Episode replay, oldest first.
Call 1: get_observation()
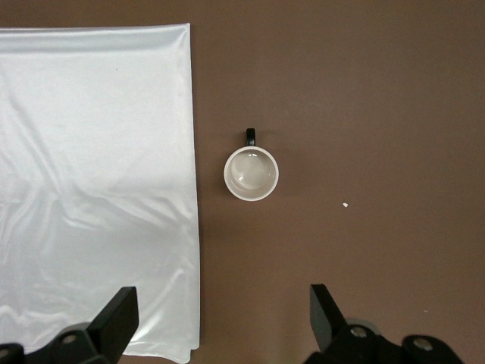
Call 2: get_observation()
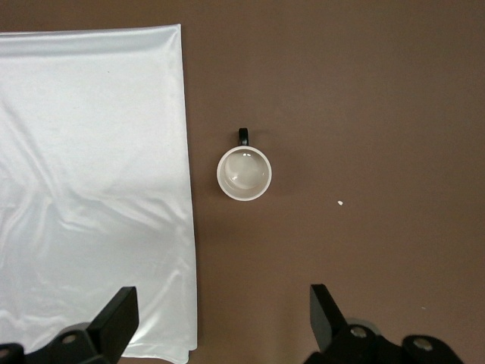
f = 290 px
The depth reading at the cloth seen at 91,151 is 23.6 inches.
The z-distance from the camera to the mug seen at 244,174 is 23.3 inches.
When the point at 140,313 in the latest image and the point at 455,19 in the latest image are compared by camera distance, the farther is the point at 140,313 in the latest image.
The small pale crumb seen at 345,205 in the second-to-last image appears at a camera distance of 23.4 inches.
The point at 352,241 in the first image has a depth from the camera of 23.8 inches.
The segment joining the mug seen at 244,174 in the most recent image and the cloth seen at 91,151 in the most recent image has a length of 12.5 inches.
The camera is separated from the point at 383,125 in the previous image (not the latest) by 22.4 inches.
